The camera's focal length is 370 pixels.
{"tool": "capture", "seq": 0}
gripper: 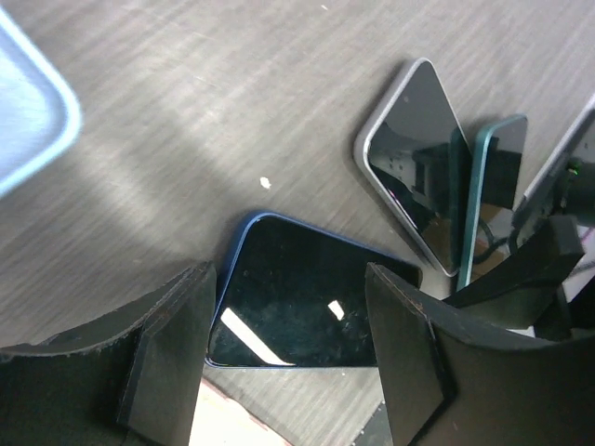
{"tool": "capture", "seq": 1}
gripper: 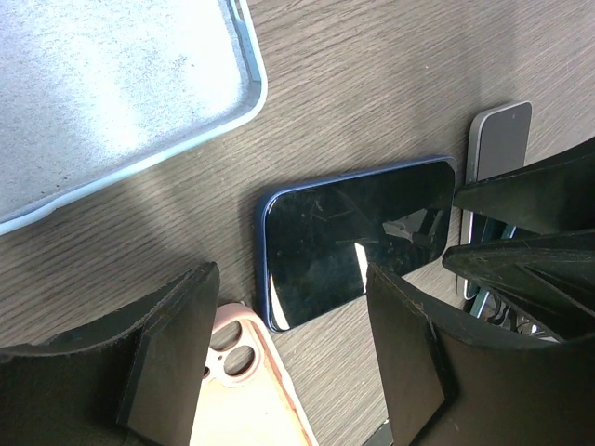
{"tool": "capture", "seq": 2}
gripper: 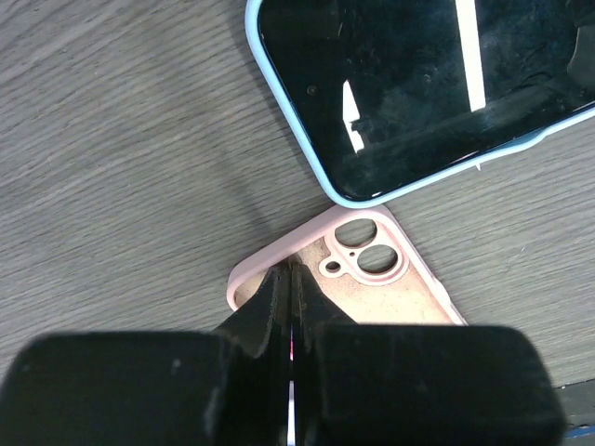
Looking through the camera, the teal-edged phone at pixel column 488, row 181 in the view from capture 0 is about 25.0 centimetres away.
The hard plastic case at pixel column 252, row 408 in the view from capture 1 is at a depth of 18.3 centimetres.
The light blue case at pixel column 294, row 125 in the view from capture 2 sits 10.6 centimetres from the camera.
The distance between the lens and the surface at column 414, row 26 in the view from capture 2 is 9.4 centimetres.
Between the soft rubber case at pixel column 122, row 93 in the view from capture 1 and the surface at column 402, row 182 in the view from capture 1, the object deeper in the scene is the surface at column 402, row 182 in the view from capture 1.
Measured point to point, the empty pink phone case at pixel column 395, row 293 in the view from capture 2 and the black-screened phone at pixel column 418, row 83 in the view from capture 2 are 9.3 centimetres apart.
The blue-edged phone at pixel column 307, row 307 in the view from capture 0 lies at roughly 18.3 centimetres from the camera.
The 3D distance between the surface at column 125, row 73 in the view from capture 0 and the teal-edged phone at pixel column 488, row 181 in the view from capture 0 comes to 23.0 centimetres.
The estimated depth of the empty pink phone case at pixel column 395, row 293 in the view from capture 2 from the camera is 16.3 centimetres.
